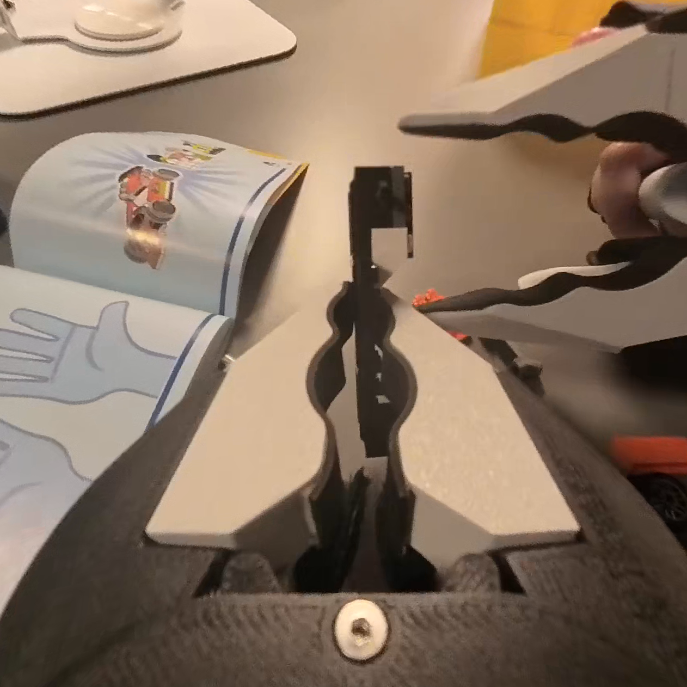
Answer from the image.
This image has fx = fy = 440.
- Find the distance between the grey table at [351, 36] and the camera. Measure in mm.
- 369 millimetres
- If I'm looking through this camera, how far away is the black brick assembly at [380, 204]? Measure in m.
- 0.115 metres
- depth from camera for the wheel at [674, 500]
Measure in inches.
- 6.2 inches
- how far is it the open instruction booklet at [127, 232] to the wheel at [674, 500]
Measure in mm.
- 242 millimetres
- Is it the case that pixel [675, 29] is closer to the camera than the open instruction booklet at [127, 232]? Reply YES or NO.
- YES
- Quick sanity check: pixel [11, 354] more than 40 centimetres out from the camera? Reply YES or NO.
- NO
